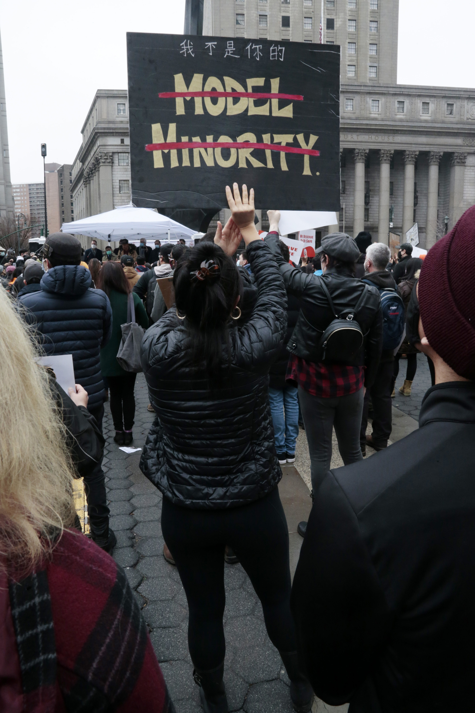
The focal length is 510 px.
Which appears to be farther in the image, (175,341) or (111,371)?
(111,371)

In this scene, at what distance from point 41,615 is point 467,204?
67.5 meters

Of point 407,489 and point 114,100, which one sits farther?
point 114,100

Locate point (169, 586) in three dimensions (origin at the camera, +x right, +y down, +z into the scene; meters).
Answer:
(-0.41, 1.39, 3.06)

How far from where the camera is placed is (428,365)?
8.31 m

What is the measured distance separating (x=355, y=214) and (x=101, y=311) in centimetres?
6122

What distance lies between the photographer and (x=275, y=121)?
2.61 metres

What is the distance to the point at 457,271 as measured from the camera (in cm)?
90

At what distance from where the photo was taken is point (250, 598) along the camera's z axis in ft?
9.69

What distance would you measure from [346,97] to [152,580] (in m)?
67.3

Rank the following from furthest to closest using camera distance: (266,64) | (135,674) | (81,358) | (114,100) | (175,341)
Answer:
1. (114,100)
2. (81,358)
3. (266,64)
4. (175,341)
5. (135,674)

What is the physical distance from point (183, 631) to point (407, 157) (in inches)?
2664

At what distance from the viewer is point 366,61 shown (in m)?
67.0

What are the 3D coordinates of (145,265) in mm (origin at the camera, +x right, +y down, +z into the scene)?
(-2132, -2099, 11766)

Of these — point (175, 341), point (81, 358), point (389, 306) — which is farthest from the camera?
point (389, 306)

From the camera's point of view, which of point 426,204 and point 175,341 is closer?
point 175,341

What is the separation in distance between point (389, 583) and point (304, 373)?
2.63 metres

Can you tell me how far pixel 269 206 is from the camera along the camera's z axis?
8.44ft

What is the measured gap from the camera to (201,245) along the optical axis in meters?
1.83

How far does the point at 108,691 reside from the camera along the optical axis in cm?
82

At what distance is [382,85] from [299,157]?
225ft

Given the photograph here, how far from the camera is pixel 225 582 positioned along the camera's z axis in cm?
310

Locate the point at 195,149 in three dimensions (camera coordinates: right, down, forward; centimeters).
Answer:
(-20, -101, 248)
